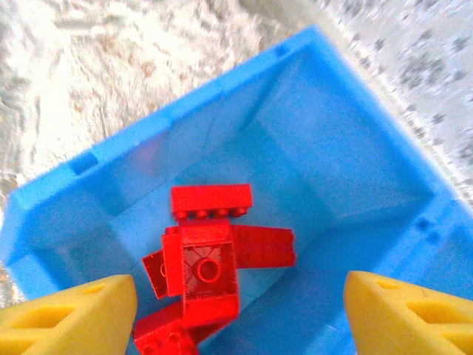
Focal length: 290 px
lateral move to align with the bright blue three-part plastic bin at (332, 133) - right 0.071 m
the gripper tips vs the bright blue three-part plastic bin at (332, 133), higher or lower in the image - lower
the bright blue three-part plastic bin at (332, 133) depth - 0.216 m
